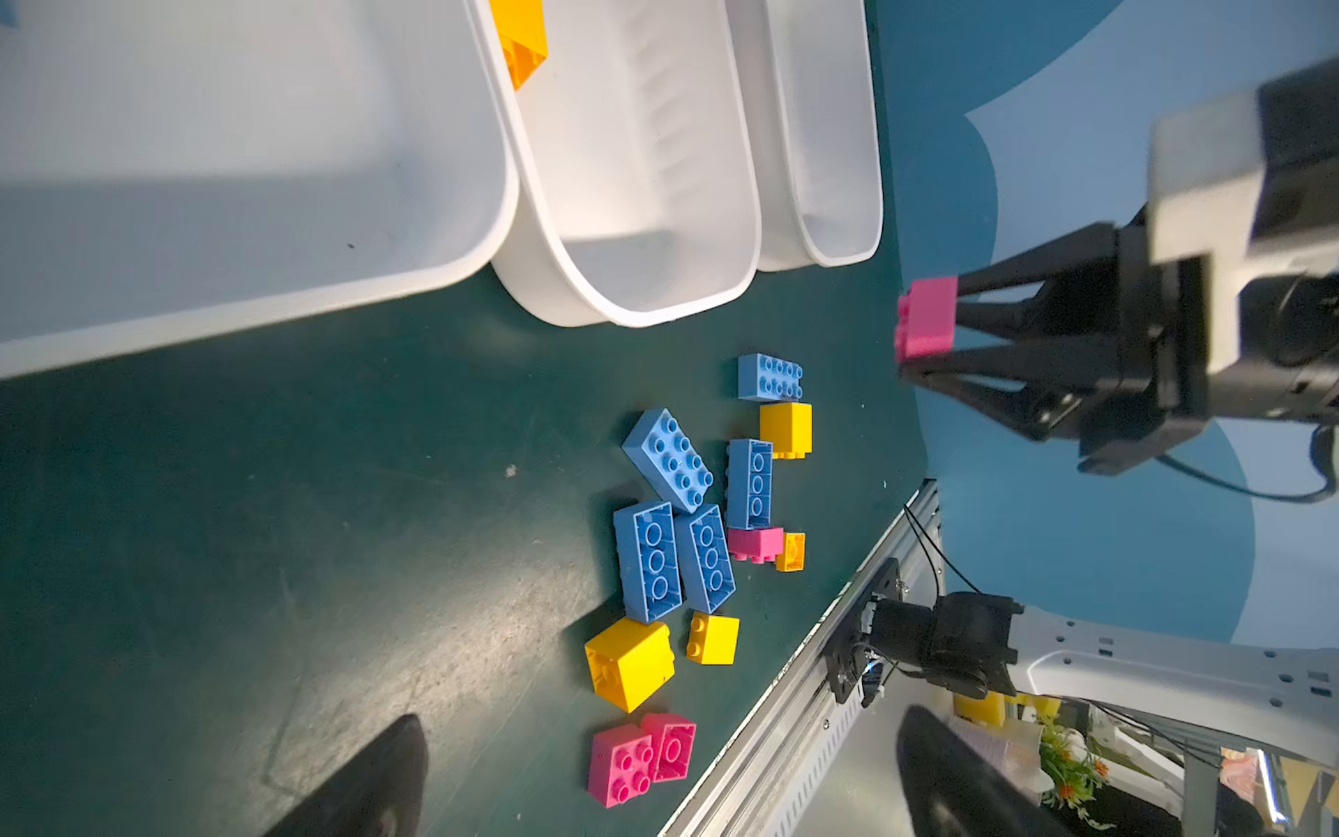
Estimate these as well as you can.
Q1. If the robot pushed the pink lego at 927,309 sideways toward the small blue brick at 699,533, would it push to the right or left, as seen by the camera?
A1. left

Q2. In a horizontally flipped copy of this image, which side of the pink lego at 927,309 would the yellow brick at 630,655 be on, right or left?
A2. right

